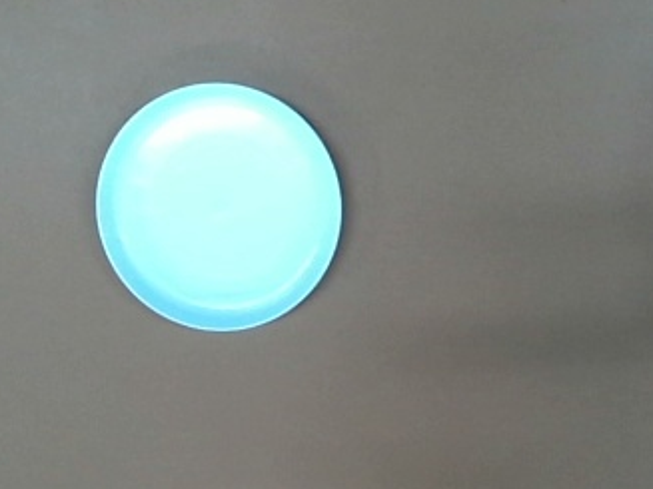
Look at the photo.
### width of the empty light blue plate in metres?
0.185

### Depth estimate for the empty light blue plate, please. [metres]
0.589

